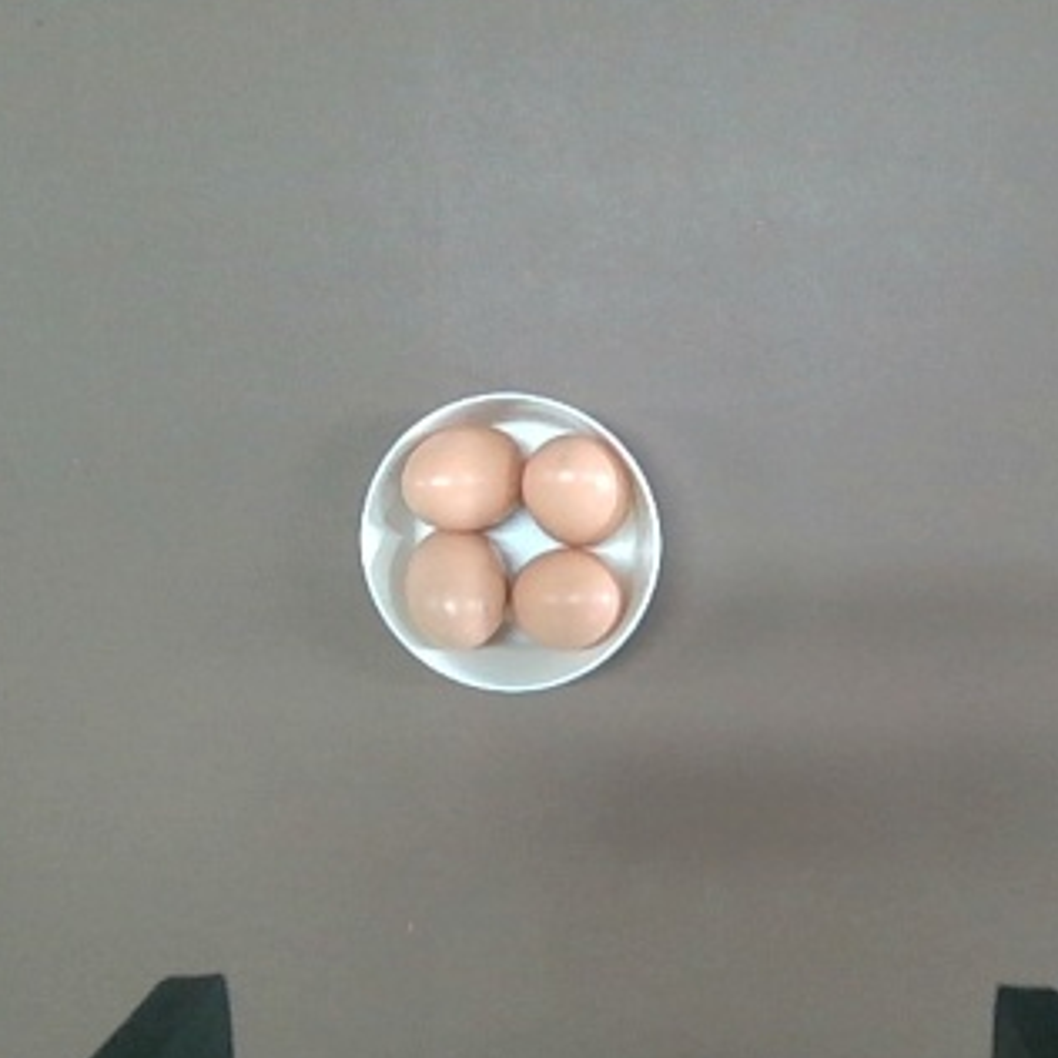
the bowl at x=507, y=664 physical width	119mm
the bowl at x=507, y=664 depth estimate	526mm
